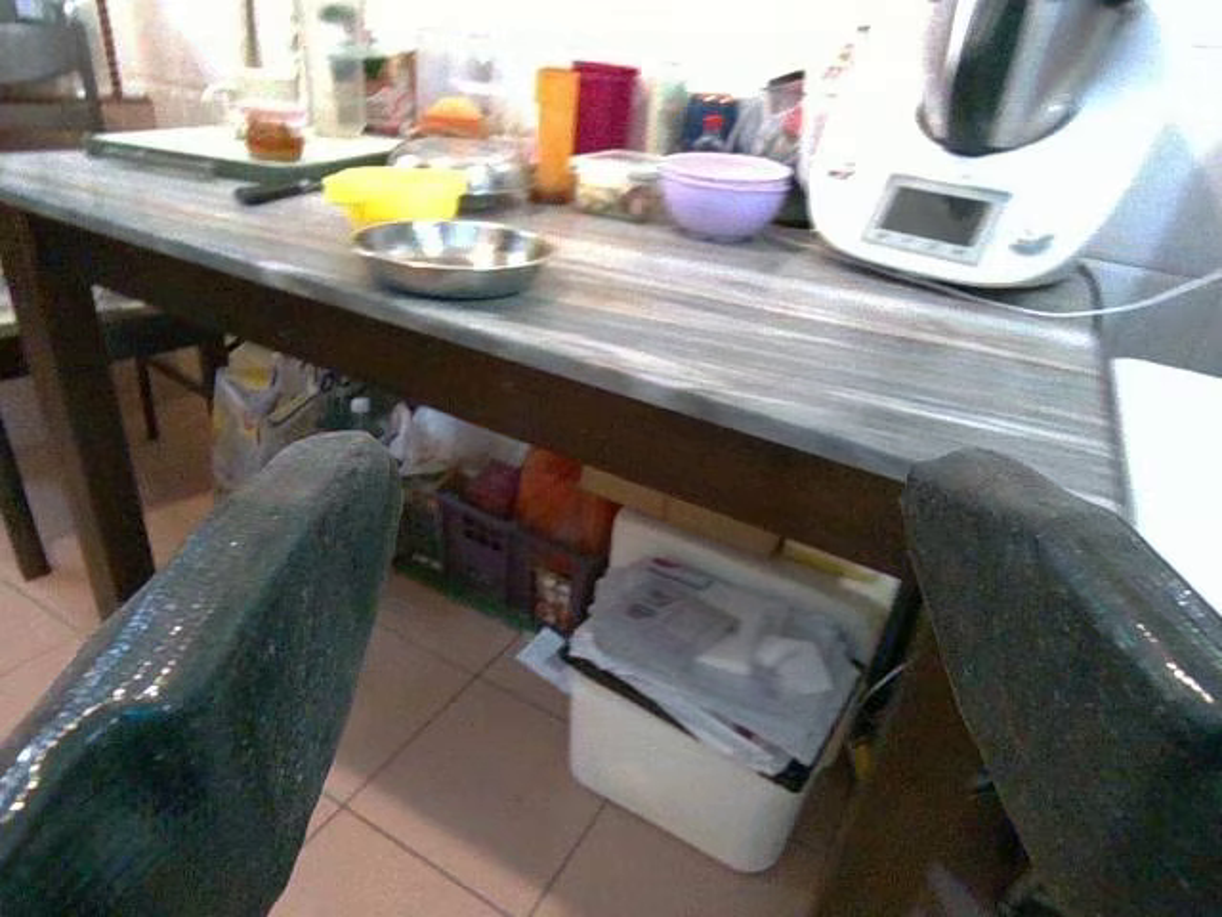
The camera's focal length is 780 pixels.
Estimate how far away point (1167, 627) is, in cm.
6.2
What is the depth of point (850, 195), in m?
0.794
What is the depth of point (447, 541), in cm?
134.7
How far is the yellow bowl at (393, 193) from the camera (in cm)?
69.3
